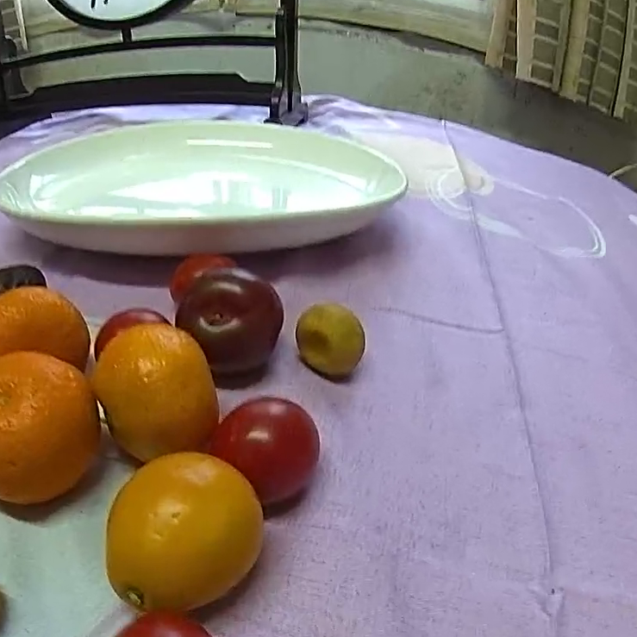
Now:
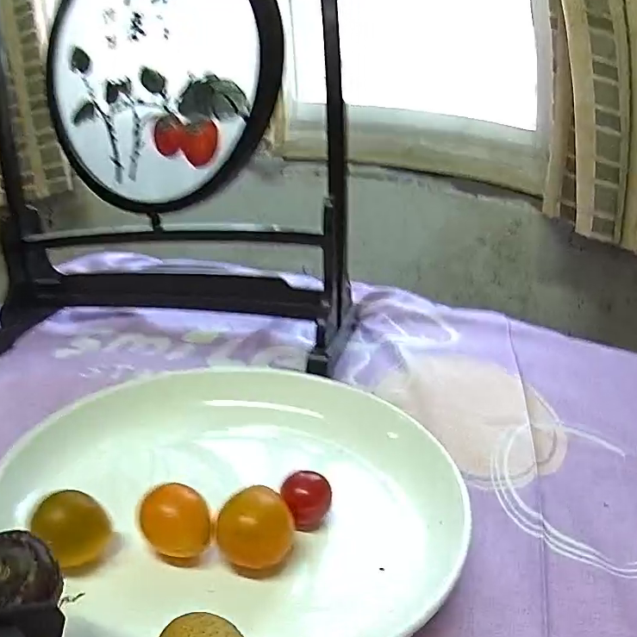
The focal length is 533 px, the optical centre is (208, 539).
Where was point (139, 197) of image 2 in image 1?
[112, 17]
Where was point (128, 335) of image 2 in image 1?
[99, 126]
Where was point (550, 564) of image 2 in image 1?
[481, 234]
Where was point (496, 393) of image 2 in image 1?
[429, 153]
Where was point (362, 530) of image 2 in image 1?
[317, 200]
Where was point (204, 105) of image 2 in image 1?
out of view
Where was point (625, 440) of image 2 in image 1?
[548, 194]
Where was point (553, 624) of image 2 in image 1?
[489, 262]
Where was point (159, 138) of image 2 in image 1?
out of view
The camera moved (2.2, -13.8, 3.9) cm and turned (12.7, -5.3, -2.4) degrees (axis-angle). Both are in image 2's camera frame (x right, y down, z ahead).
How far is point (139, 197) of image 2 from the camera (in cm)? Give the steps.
In image 1: (112, 17)
Lens distortion: too large to triangulate
Estimated depth ≈ 42.2 cm
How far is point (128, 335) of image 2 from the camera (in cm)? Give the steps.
In image 1: (99, 126)
Lens distortion: too large to triangulate
Estimated depth ≈ 48.3 cm
